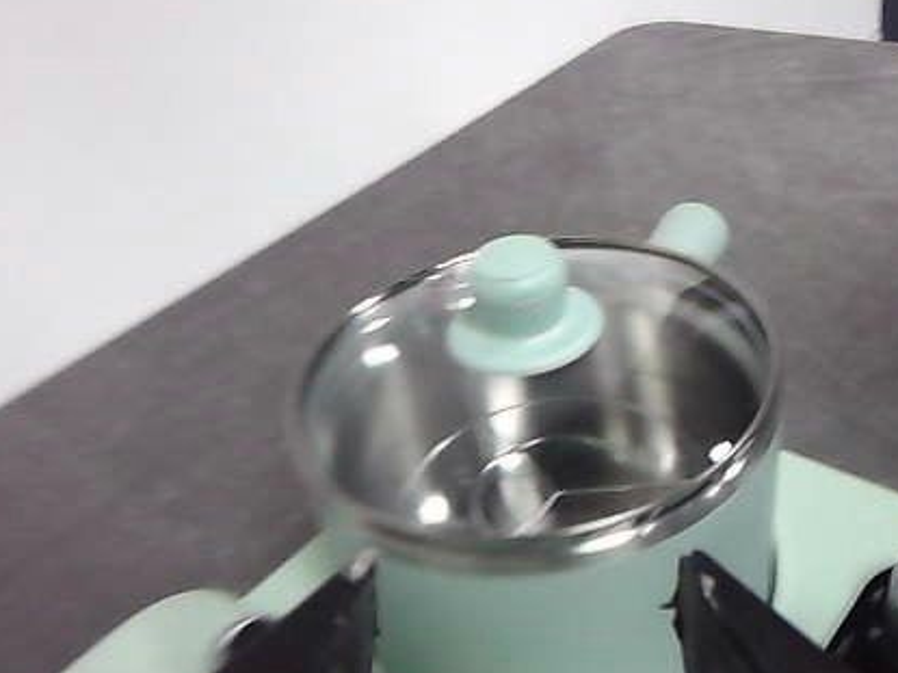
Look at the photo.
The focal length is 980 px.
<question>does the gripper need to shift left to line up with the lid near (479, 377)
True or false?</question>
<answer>true</answer>
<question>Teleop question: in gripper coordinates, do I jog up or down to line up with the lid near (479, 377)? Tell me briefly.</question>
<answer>You'd move down.</answer>
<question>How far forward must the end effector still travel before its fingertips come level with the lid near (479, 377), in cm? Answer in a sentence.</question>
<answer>The axial distance from the jaws to the lid near (479, 377) is 20.6 centimetres.</answer>
